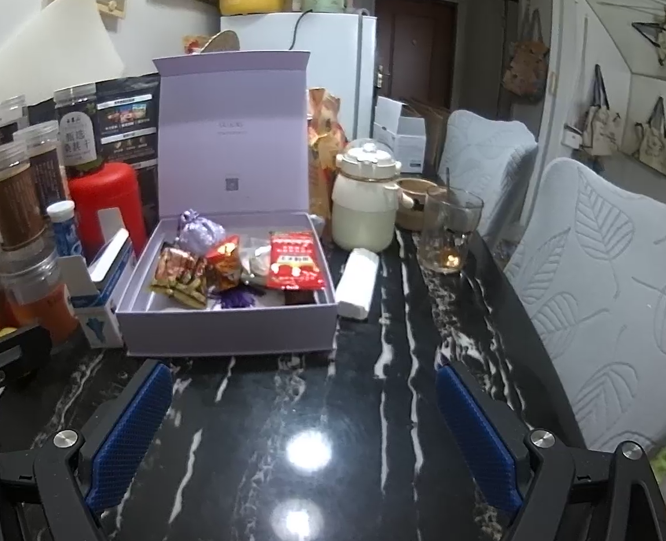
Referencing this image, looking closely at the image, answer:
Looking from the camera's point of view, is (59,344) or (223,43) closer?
(59,344)

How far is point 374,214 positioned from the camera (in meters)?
0.496

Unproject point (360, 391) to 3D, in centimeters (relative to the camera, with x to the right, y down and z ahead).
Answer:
(2.7, 11.4, 32.4)

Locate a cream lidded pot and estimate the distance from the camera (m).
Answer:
[364,209], 0.490 m

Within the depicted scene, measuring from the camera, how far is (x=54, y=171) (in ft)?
0.960

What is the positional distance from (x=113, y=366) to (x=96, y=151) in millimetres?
267

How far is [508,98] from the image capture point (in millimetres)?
2524

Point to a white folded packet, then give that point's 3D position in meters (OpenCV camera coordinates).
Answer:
[359, 284], at (0.032, 0.017, 0.440)

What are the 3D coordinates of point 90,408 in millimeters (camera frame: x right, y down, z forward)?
(-226, 134, 262)

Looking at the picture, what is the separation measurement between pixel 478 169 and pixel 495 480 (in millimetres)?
840

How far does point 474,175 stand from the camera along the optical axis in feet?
2.635

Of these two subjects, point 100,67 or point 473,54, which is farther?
point 473,54

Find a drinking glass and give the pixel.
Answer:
[448, 232]

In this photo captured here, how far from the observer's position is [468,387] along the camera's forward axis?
93mm

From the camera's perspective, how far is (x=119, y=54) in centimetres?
58.5

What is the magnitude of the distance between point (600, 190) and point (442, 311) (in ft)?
1.009

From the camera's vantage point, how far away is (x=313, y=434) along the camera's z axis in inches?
11.05

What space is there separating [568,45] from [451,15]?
2269mm

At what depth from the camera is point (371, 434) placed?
284mm

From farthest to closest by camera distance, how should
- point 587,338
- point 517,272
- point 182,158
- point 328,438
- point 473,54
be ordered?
point 473,54 → point 517,272 → point 182,158 → point 587,338 → point 328,438
